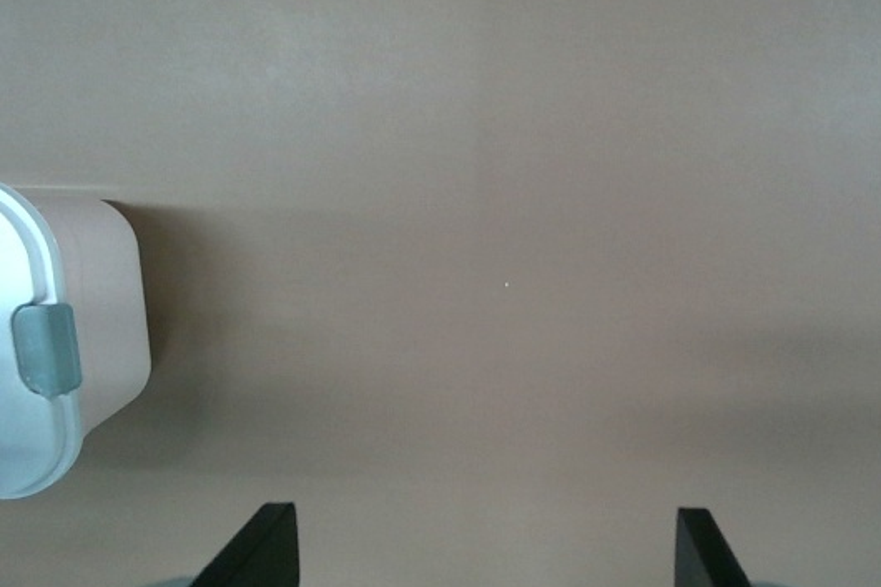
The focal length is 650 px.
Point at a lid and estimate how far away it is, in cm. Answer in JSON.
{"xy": [39, 338], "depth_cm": 43.2}
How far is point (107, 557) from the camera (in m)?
0.648
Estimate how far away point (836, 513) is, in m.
0.618
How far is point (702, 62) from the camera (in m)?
0.543
